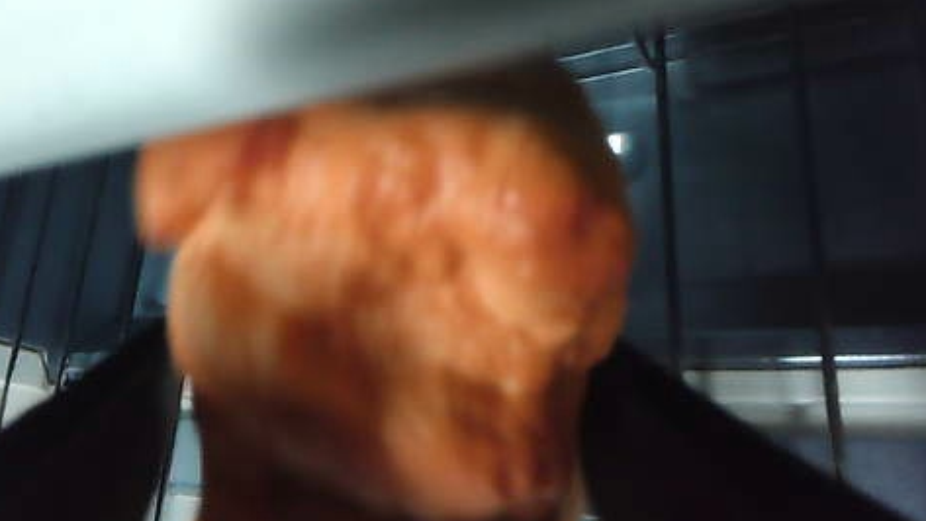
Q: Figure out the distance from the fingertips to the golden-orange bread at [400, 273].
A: about 1.6 in
